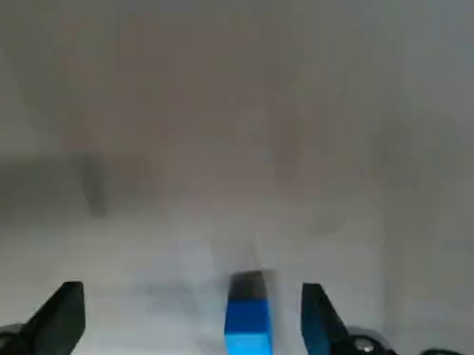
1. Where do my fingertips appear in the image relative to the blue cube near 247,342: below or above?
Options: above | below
above
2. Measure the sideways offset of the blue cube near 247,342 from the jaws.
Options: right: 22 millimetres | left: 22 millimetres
right: 22 millimetres
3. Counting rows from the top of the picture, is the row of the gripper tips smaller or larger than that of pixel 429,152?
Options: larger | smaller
larger
